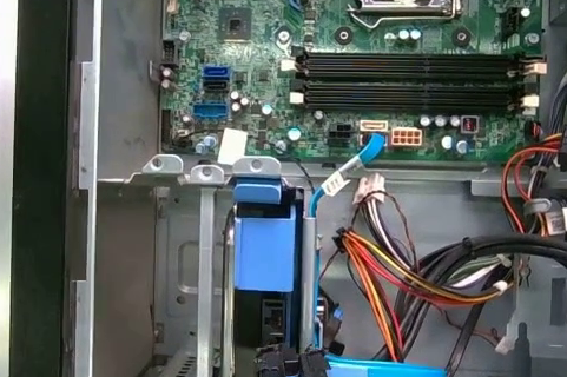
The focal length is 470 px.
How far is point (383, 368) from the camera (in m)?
0.163
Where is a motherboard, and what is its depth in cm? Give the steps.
Position in the image: (327, 25)
Endpoints: (165, 33), (541, 33)
Apparent size = 541 - 165 = 376 px
Real size ≈ 24.7 cm
Depth = focal length · real size / apparent size = 470 · 24.7 / 376 = 30.9 cm
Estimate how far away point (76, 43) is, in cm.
16.2
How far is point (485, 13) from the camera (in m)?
0.301
